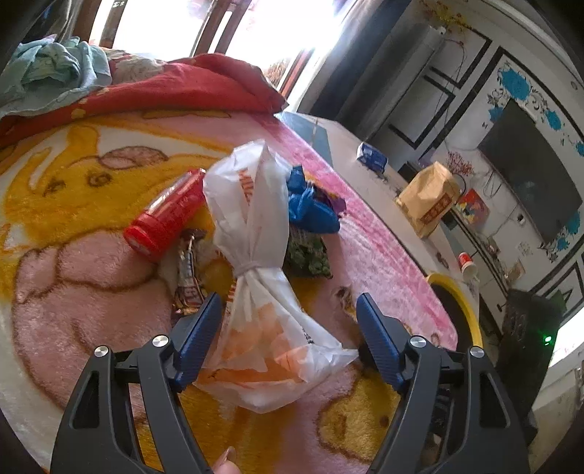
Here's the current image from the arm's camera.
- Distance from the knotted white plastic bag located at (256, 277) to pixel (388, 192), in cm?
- In the real scene, pixel (388, 192) and the knotted white plastic bag located at (256, 277) are separated by 89.0 centimetres, point to point.
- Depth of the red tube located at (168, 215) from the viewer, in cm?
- The red tube located at (168, 215) is at a depth of 14.3 centimetres.
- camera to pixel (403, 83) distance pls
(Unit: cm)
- The image puts pixel (403, 83) at a depth of 152.5 centimetres.
